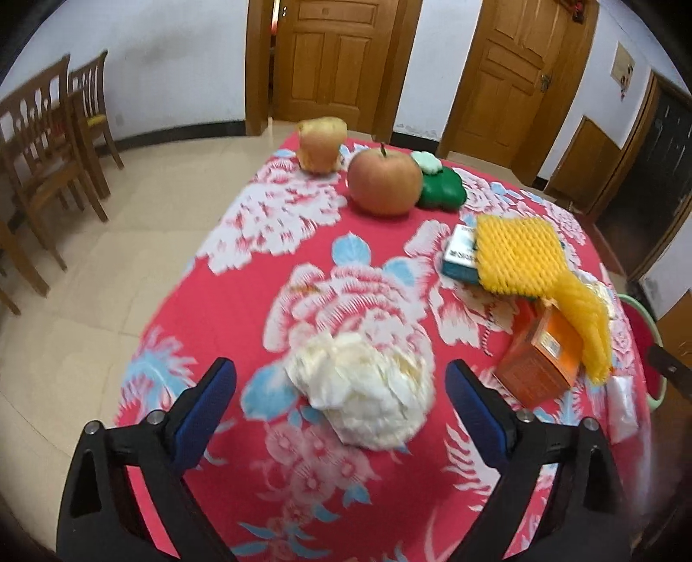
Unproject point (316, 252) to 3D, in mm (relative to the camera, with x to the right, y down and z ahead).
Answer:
(-21, -27, 209)

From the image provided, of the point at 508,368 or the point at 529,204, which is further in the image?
the point at 529,204

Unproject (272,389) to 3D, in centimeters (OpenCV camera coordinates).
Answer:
(-4.0, 5.9, 14.0)

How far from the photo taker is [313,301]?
0.181 meters

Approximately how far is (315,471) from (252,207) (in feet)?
0.730

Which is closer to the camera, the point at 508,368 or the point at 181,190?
the point at 508,368

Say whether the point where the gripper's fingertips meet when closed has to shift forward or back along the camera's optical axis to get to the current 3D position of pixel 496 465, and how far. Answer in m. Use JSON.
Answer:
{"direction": "back", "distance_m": 0.071}

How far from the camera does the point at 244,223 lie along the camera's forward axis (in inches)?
8.70

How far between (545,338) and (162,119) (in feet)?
7.264

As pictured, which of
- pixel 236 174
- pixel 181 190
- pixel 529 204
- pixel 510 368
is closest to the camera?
pixel 510 368

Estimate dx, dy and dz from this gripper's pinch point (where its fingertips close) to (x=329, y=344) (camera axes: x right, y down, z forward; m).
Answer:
(-0.006, -0.008, -0.011)

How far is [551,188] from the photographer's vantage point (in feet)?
5.752

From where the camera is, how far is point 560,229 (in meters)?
0.317

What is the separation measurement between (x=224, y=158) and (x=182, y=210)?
505mm

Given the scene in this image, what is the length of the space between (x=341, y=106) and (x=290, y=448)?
6.618 feet

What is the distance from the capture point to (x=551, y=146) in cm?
142.0

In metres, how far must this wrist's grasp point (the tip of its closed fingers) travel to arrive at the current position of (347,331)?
0.040

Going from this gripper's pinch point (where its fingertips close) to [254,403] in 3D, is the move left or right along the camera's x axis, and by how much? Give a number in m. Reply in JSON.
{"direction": "left", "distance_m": 0.049}

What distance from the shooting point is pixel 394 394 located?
0.093 m

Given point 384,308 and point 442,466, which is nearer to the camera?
point 442,466

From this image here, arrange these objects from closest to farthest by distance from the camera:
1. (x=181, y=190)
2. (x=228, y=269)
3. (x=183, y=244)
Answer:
(x=228, y=269) → (x=183, y=244) → (x=181, y=190)

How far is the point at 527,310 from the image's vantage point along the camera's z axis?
0.661 feet

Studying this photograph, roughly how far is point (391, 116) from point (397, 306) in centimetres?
172.7

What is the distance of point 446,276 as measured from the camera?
213 mm

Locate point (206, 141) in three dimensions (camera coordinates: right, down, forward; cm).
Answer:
(-94.2, -100.7, 147.1)

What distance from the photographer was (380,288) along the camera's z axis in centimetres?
19.5

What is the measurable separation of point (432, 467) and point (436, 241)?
0.191 metres
